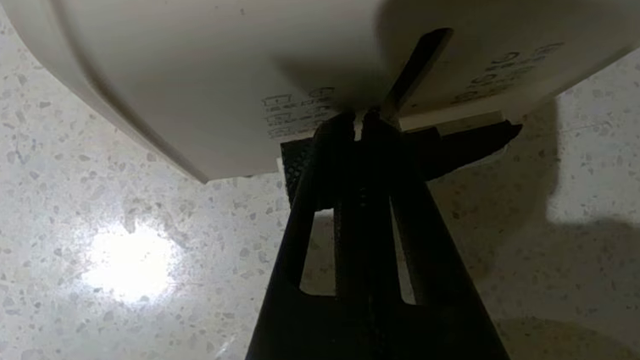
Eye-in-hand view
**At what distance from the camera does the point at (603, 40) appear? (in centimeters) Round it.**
Roughly 10 cm

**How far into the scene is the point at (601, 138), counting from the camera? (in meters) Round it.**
Roughly 0.23 m

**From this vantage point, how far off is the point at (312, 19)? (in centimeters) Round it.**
Roughly 7 cm

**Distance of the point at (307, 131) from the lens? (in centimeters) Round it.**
Roughly 13 cm

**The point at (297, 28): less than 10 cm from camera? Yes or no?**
Yes

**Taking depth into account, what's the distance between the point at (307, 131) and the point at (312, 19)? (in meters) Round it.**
Roughly 0.05 m

